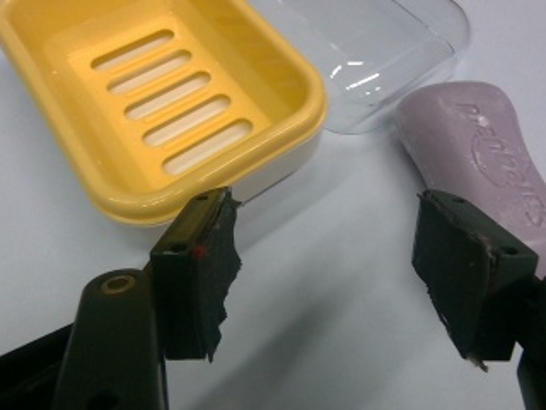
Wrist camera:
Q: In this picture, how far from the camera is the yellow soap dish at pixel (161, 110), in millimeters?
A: 166
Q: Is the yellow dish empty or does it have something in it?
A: It's empty
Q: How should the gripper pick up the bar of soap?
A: Gently, gripping it across its narrow sides
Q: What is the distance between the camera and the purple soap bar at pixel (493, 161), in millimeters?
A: 130
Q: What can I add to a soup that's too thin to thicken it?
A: A cornstarch and water slurry
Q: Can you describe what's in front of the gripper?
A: A yellow soap dish with slots in its base sits on a pale surface, with a clear plastic cover lying behind it. A purplish bar of soap with raised lettering is on the right. The gripper's two black jaws are in the foreground.
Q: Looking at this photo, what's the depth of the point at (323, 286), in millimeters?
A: 144
